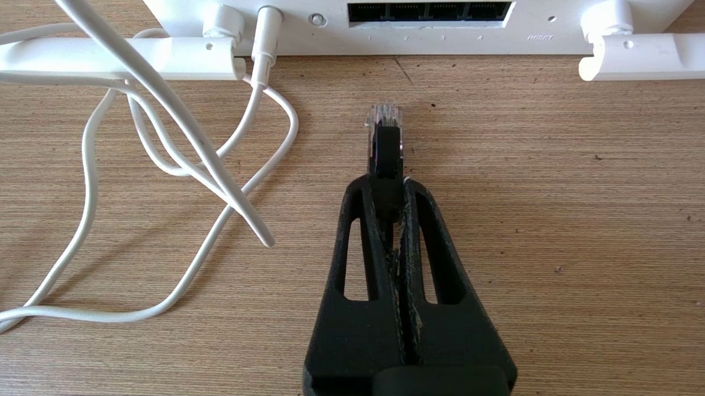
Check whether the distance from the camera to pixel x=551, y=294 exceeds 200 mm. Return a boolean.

false

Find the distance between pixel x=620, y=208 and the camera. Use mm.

137

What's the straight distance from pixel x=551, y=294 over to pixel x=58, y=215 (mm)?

193

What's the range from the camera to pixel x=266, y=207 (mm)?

146

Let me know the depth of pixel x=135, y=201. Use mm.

150

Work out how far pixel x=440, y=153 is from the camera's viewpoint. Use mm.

148

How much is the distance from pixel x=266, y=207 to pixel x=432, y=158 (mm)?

68

